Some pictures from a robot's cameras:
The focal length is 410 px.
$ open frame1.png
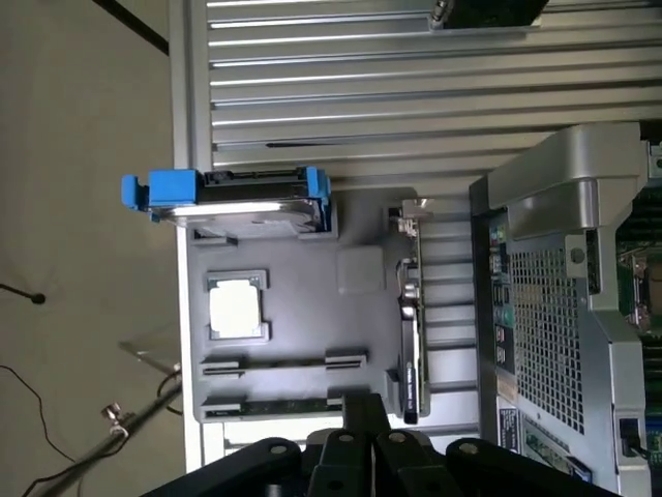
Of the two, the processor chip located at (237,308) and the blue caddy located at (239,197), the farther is the processor chip.
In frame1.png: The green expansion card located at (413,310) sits twelve inches from the camera.
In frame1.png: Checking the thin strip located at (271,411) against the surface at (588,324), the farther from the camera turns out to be the thin strip located at (271,411).
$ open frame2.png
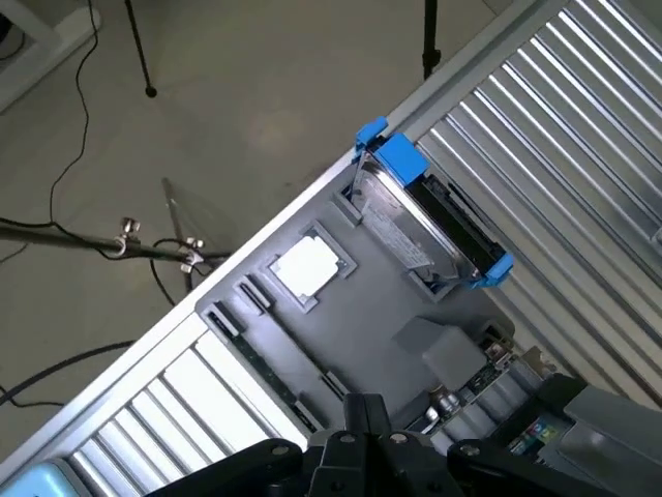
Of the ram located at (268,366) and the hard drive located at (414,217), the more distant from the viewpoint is the ram.
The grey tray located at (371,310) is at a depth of fourteen inches.
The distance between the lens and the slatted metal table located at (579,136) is fifteen inches.
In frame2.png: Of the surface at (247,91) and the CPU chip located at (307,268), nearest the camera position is the CPU chip located at (307,268).
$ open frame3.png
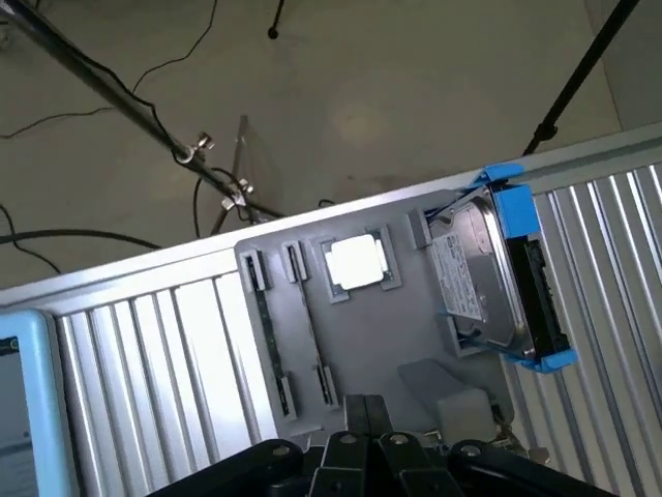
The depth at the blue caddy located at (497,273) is nine inches.
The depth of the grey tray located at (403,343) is fourteen inches.
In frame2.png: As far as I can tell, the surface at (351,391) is fourteen inches from the camera.
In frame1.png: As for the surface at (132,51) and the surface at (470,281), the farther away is the surface at (132,51).
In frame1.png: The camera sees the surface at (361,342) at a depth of fifteen inches.
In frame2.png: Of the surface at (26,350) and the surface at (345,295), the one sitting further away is the surface at (26,350).
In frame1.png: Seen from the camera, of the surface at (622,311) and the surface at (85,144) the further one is the surface at (85,144).
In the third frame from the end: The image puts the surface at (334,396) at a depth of fourteen inches.
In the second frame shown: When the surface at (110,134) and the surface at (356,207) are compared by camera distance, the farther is the surface at (110,134).
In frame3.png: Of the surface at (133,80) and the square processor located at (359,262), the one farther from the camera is the surface at (133,80).
